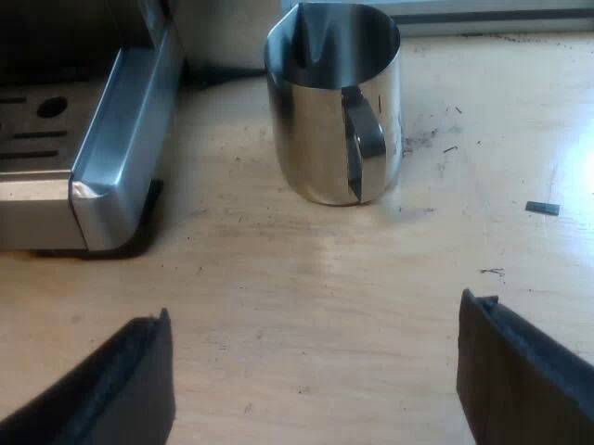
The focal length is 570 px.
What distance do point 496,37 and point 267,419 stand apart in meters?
0.325

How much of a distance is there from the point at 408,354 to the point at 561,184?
14.5 cm

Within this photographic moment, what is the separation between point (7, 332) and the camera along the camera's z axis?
0.320 metres

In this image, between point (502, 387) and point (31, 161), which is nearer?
point (502, 387)

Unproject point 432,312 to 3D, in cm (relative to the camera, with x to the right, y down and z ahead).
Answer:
(6.7, 4.2, 29.9)

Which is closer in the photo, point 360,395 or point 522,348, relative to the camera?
point 522,348

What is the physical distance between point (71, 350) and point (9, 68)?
0.198 meters

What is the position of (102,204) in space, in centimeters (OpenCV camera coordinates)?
(-10.9, -1.5, 30.7)

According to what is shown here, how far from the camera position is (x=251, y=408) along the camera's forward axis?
0.279 m

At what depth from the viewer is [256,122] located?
1.316 feet

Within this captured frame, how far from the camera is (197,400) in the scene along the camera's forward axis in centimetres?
28.5

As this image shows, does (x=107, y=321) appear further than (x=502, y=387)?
Yes

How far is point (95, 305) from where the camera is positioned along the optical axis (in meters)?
0.324

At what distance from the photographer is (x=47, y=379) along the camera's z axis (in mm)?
299

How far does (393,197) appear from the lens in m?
0.348

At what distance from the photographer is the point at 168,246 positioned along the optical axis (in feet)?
1.130

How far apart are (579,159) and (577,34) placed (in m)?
0.127
